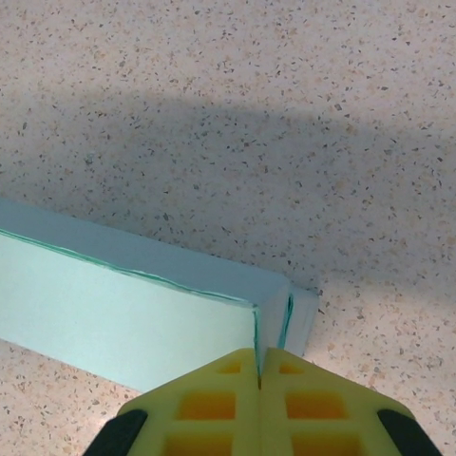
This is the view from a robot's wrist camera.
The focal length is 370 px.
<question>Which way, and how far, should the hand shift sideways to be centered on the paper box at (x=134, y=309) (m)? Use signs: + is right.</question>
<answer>-0.036</answer>
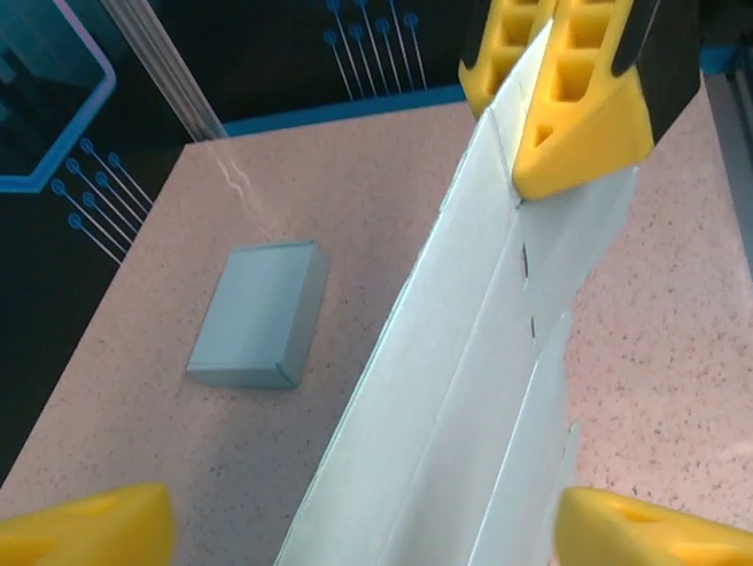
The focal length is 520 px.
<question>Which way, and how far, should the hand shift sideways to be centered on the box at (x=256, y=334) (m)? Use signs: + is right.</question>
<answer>-0.104</answer>
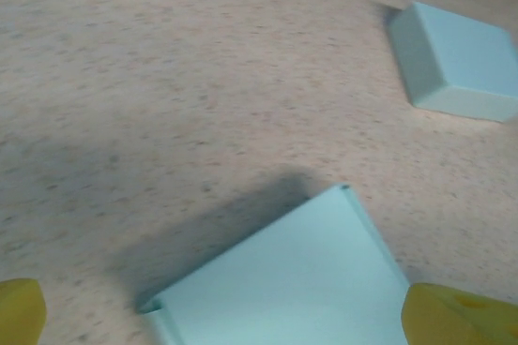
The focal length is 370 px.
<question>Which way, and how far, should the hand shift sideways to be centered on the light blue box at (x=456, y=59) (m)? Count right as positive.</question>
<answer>+0.232</answer>
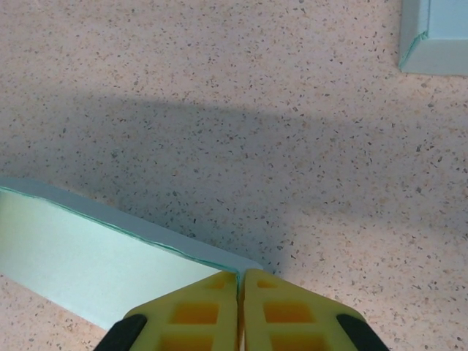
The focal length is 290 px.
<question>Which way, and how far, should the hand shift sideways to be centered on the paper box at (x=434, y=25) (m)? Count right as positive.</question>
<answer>+0.131</answer>
